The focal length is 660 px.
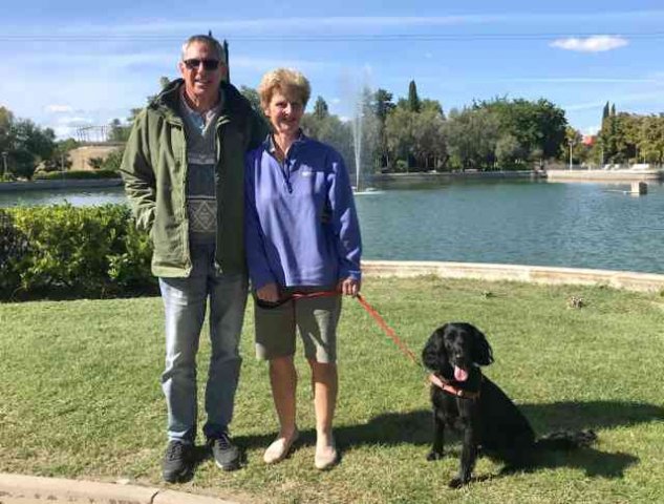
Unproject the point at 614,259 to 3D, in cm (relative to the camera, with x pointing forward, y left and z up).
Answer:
(1608, -689, -19)

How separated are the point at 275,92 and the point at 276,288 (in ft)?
3.21

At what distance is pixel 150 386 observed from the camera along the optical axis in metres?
4.81

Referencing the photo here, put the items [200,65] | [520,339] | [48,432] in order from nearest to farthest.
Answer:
[200,65] < [48,432] < [520,339]

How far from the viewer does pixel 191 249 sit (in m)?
3.40

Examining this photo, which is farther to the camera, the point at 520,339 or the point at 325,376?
the point at 520,339

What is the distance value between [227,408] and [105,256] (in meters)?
5.22

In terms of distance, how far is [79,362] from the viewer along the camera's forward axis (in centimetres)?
536

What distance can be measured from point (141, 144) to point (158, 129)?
0.14m

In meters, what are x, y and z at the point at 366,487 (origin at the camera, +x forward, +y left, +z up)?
(3.36, -0.18, -1.20)

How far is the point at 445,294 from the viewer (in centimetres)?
819

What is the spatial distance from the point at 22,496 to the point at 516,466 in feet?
8.46

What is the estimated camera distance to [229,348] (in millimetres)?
3631

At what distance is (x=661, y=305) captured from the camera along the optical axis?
7637 mm

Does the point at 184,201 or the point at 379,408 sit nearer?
the point at 184,201

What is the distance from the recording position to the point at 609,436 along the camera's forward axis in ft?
12.8

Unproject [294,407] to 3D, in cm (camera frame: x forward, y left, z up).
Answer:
(378, 22, -89)

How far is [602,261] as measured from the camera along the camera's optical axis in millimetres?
15750

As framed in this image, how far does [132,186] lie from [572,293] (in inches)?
250

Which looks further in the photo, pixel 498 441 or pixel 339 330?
pixel 339 330

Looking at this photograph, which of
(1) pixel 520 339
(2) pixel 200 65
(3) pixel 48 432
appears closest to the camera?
(2) pixel 200 65

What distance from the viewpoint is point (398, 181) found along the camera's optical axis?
230ft

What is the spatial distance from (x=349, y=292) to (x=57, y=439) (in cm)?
207
